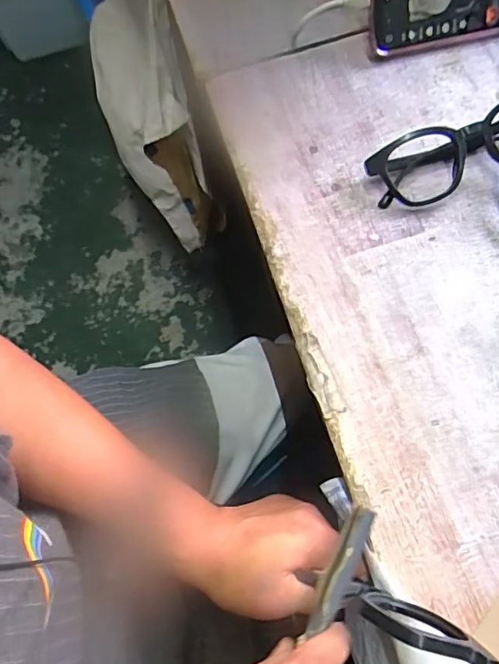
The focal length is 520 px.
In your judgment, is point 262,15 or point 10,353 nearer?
point 10,353

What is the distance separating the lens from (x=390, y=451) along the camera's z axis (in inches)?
11.62

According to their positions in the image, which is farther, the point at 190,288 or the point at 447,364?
the point at 190,288

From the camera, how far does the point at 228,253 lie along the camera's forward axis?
1190 mm

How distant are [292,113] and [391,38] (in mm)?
94

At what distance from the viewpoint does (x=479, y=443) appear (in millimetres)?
290

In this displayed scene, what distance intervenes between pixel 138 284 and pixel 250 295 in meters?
0.266

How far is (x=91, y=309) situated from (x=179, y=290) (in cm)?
20.3

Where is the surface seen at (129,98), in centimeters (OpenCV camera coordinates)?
(-20.3, -40.1, 93.9)

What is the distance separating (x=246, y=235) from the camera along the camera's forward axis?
116.1cm

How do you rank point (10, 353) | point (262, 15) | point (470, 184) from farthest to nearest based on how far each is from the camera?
point (262, 15) > point (470, 184) > point (10, 353)

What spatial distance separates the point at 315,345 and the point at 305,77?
0.228 metres

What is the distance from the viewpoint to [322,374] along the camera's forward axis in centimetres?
31.9

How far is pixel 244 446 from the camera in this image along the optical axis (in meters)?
0.539

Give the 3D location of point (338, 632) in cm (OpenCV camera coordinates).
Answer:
(4.5, 15.2, 24.8)

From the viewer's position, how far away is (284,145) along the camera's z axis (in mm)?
391

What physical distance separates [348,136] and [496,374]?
20.7cm

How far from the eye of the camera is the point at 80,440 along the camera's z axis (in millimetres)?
318

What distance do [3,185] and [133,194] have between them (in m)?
0.350

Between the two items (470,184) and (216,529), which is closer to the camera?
(216,529)

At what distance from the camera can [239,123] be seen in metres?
0.407

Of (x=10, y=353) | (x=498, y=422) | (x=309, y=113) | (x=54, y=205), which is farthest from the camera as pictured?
(x=54, y=205)

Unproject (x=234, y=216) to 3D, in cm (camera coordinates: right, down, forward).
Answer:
(-2.2, -19.2, 88.6)
